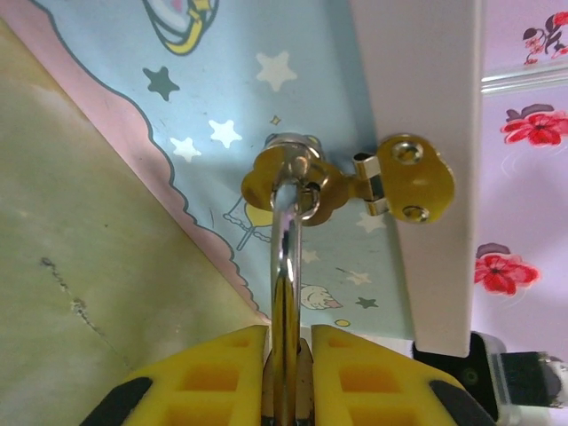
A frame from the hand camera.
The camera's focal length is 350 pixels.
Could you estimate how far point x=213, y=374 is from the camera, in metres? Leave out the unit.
0.073

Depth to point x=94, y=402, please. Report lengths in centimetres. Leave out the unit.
7.7

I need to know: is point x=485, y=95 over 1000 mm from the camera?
No.

